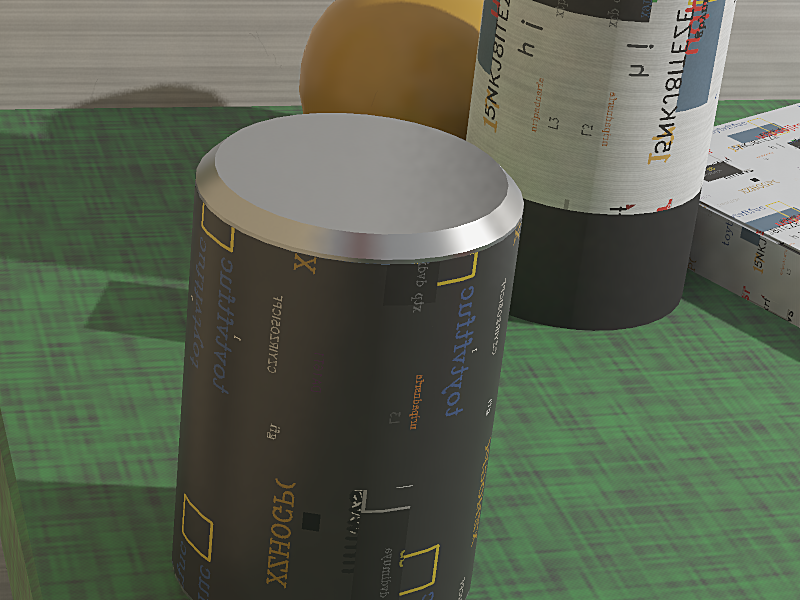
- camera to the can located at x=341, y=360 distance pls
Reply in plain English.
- Approximately 17.7 inches.
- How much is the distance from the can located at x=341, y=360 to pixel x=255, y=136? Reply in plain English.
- About 2.5 inches, straight-line.
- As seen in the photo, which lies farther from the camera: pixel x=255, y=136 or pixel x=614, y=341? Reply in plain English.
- The more distant is pixel x=614, y=341.
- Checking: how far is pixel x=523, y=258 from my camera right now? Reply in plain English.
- Around 25.4 inches.
